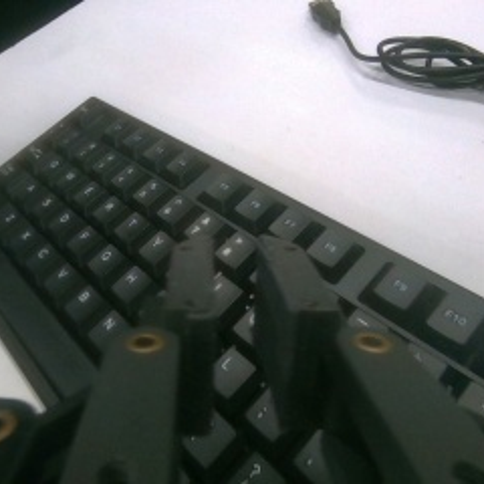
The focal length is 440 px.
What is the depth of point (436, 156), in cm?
20.8
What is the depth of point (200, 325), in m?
0.070
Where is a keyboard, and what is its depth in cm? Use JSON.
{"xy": [57, 236], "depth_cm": 20.9}
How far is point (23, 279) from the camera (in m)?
0.204
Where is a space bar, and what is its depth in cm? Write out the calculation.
Position in the image: (65, 368)
Edges: (18, 339), (50, 314)
Size in the image = sqrt((50 - 18)**2 + (339 - 314)**2) = 41 px
Actual size ~ 1.6 cm
Depth = focal length * actual size / size in the image = 440 * 1.6 / 41 = 17.2 cm
